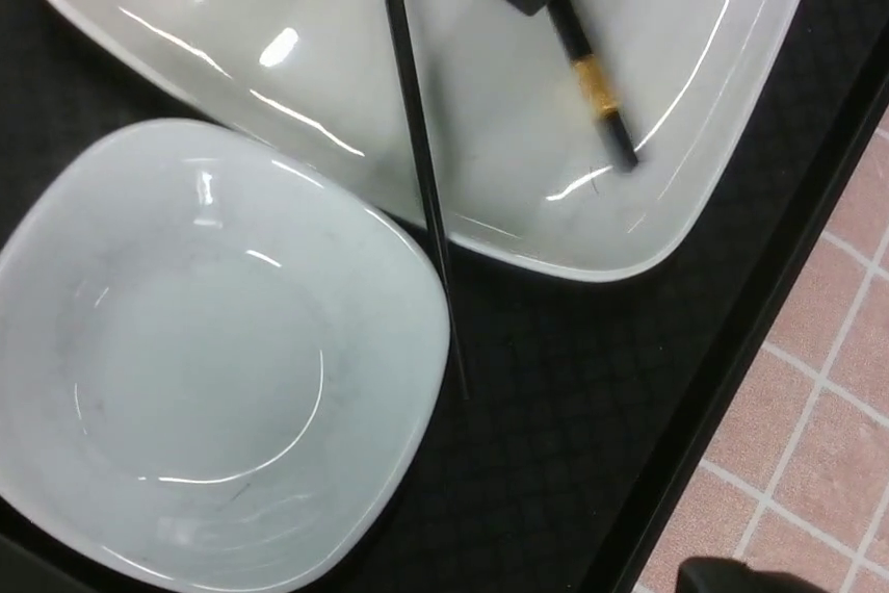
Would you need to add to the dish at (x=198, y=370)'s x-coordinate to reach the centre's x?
yes
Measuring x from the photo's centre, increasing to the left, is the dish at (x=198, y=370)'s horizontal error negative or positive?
positive
